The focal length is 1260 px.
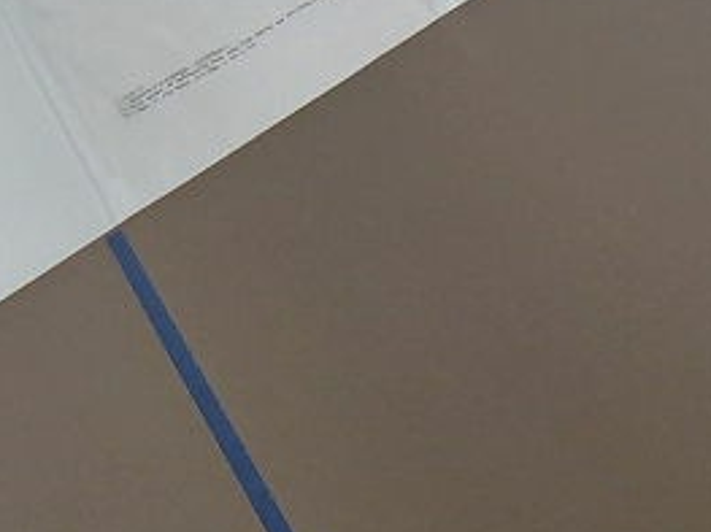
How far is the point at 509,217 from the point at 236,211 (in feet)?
0.475

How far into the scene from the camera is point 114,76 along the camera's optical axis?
0.887 metres

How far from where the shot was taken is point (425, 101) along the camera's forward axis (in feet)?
2.174

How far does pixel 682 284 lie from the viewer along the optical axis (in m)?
0.568

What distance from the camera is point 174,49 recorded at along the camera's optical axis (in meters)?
0.882

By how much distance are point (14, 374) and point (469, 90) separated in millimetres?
273

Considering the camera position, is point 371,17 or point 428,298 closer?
point 428,298

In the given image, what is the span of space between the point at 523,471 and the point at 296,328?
13.8cm

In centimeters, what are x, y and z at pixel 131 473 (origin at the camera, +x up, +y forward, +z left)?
(-9.9, 60.3, 10.6)

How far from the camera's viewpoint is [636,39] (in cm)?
64.4

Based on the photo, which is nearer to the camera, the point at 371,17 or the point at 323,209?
the point at 323,209

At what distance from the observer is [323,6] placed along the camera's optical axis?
86.2 centimetres

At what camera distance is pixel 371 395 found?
587 millimetres

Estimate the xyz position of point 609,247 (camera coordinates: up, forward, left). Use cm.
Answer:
(0.9, 58.8, -12.0)

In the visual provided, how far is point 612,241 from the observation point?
589mm

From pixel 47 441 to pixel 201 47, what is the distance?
34.5cm

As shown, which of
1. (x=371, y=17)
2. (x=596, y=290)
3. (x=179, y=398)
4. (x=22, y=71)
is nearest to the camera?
(x=596, y=290)

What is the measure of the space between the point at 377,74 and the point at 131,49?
10.79 inches

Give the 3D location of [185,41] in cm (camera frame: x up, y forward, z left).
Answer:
(15.2, 88.4, 11.5)

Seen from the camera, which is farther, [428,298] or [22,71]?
[22,71]

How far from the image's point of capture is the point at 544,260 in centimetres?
59.5

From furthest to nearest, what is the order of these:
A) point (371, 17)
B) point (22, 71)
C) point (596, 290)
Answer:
1. point (22, 71)
2. point (371, 17)
3. point (596, 290)

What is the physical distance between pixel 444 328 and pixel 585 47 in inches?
6.74
